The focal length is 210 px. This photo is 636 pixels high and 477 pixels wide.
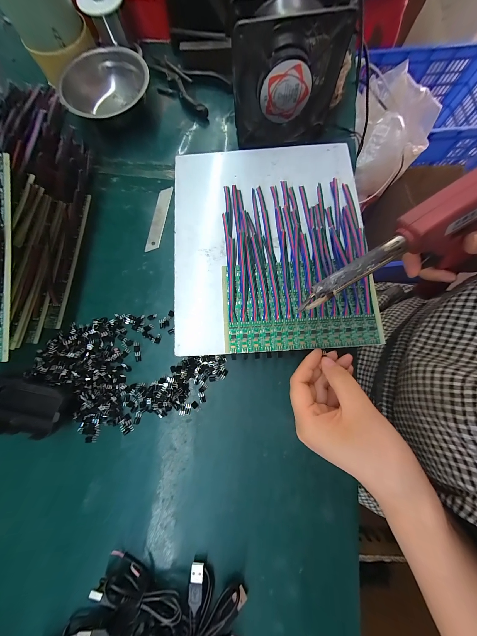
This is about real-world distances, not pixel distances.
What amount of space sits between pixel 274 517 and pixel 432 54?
5.135 feet

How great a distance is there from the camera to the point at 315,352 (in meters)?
0.20

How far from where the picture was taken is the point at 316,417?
0.556 ft

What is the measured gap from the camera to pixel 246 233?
242mm

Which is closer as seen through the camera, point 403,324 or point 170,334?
point 170,334

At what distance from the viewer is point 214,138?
320 mm

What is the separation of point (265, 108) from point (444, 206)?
0.804 feet

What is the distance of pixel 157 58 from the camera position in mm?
339

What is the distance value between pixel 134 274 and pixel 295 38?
1.054 ft

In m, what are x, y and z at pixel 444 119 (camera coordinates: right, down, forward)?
(0.994, -0.961, 1.024)

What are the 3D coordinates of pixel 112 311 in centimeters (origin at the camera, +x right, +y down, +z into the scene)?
(-16.1, -0.9, 27.1)

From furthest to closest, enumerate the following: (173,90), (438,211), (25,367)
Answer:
(173,90) → (25,367) → (438,211)

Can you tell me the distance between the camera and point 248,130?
29.2 centimetres

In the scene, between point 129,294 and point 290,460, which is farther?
point 129,294

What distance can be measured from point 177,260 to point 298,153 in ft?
0.68

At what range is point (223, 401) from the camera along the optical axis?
0.809 feet

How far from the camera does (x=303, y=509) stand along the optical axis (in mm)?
222

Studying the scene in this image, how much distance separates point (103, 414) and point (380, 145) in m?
0.74

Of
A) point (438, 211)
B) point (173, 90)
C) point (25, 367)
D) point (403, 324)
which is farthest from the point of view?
point (173, 90)

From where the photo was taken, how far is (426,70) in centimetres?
86.5

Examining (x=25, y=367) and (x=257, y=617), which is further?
(x=25, y=367)

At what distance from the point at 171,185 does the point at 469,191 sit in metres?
0.32

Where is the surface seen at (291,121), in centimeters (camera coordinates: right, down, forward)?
(7.1, -26.8, 28.9)
